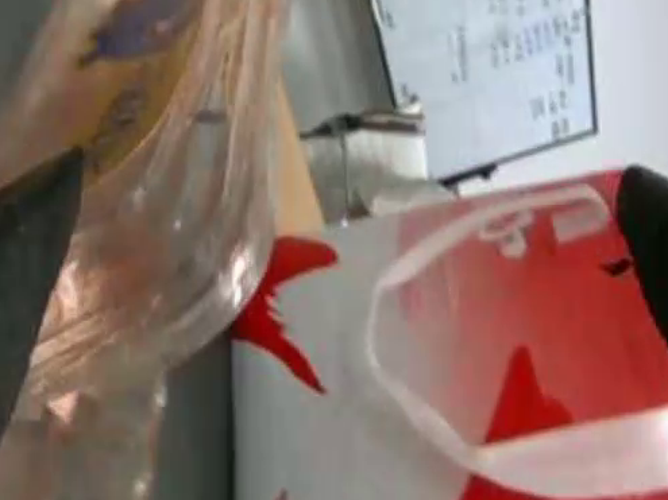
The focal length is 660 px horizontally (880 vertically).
Prompt: How far does the camera sit from the surface at (594, 81)?
Response: 3.12 m.

Prompt: How far back from the surface at (653, 205) is the surface at (462, 171) along the optical axis?
Response: 3.51 m.

Prompt: what is distance of the surface at (315, 6) to the camera
Response: 3.18 m.

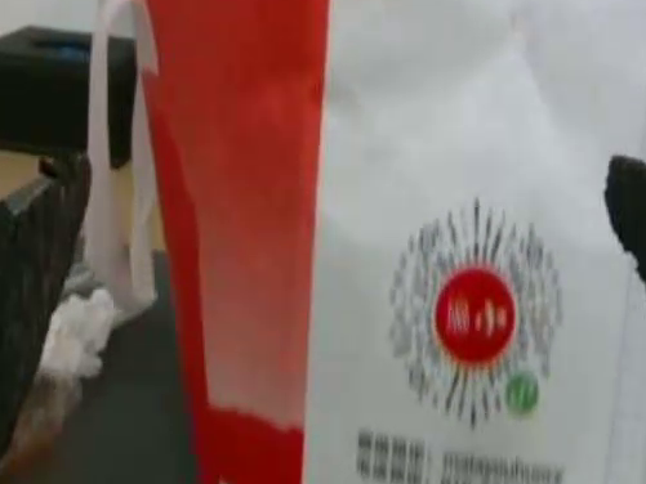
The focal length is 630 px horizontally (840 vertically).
Prompt: How far does the camera sit from the takeout bag at pixel (480, 165)?
Response: 0.17 m.

Prompt: How far back from the surface at (313, 59) is the surface at (1, 84) along the optical axis?
Response: 0.58 m.

Prompt: what is distance of the surface at (360, 258) to the camera
Response: 0.17 m.

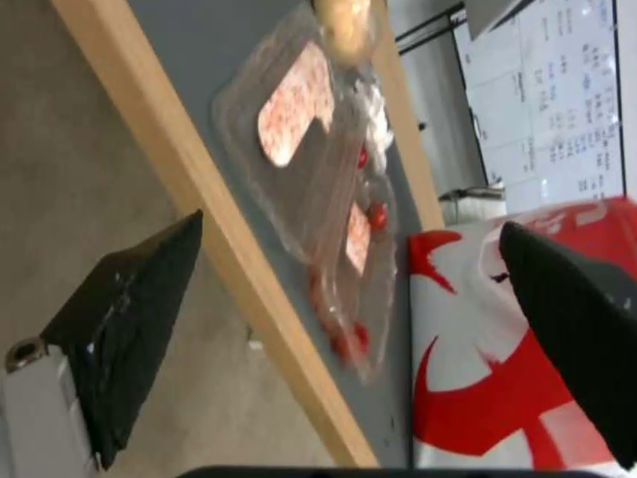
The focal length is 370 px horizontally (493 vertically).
Prompt: How far does the camera sit from the tray at pixel (315, 185)?
Response: 0.31 m.

Prompt: How far back from the surface at (21, 235) is the surface at (104, 164) along the optical axis?
Response: 0.16 m.

Prompt: what is distance of the surface at (614, 10) to the camera
Response: 2.26 m.

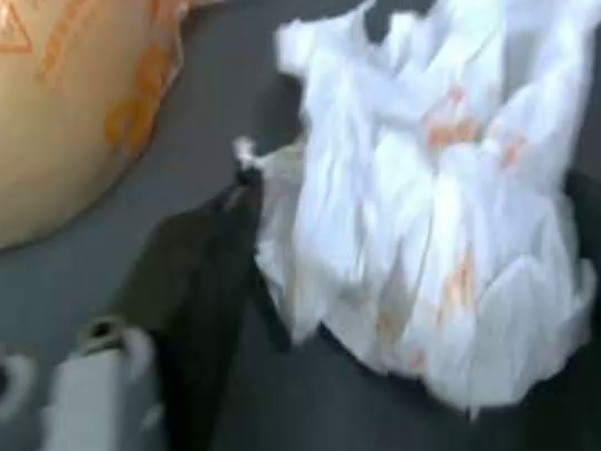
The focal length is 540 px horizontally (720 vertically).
Prompt: How far does the camera sit from the crumpled white tissue at pixel (436, 195)?
Response: 0.10 m.

Prompt: what is distance of the surface at (439, 324) to the camera
Response: 0.10 m.

